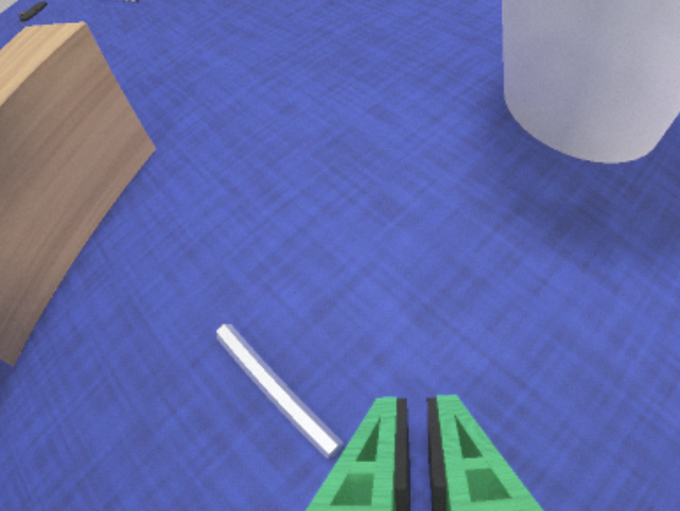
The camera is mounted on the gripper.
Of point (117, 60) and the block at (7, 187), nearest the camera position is the block at (7, 187).
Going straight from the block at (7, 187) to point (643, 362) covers eighteen centimetres.
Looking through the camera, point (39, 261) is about thirteen centimetres away.
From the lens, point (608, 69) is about nine centimetres away.
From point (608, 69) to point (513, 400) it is nine centimetres.
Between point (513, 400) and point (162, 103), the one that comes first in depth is point (513, 400).
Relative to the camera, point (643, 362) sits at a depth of nine centimetres.
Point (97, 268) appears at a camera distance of fourteen centimetres.
